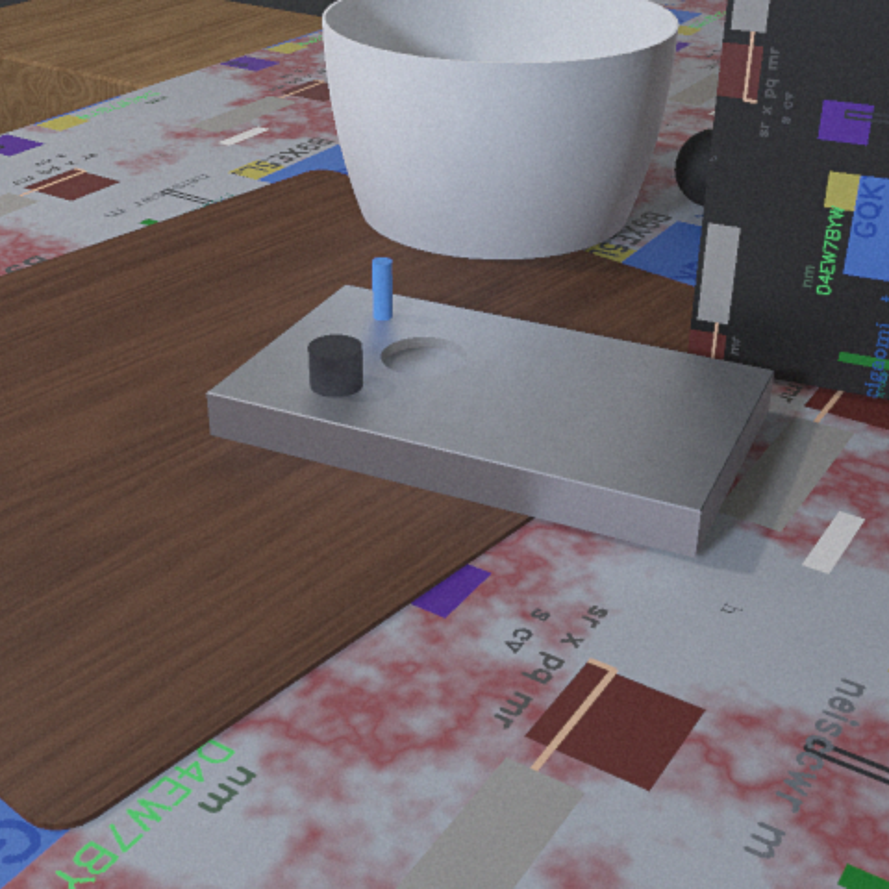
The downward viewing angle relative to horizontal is 31°.
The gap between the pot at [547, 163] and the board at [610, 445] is 77 millimeters.
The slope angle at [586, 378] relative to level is 0°.
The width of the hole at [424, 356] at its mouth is 33 millimeters.
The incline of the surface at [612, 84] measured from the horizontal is 88°.
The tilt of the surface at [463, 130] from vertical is 6°.
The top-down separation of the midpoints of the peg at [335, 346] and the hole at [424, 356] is 39 millimeters.
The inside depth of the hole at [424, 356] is 5 millimeters.
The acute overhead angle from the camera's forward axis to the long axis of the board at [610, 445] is 66°.
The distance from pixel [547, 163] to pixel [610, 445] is 191 millimeters.
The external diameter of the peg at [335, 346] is 19 millimeters.
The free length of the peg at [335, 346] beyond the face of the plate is 15 millimeters.
